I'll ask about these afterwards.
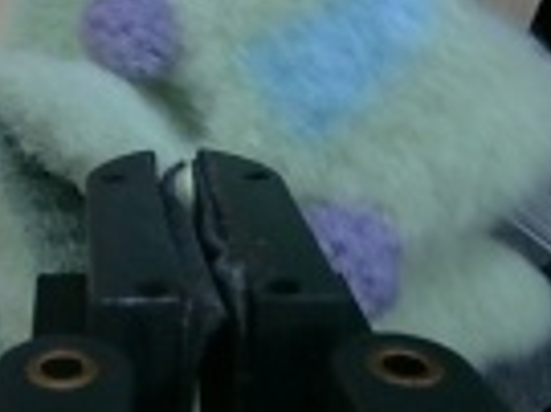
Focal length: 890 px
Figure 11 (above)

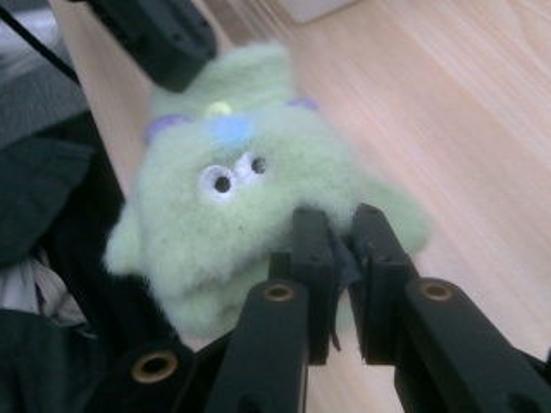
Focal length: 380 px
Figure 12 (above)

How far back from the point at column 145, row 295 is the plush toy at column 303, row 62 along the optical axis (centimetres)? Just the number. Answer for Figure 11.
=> 5.1
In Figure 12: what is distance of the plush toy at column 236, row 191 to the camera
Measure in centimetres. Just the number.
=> 9.6
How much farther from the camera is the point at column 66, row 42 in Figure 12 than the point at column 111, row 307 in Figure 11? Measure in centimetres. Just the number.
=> 19.1
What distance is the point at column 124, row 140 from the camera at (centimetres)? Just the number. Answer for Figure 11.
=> 10.7
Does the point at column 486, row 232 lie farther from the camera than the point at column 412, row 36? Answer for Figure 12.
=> No.
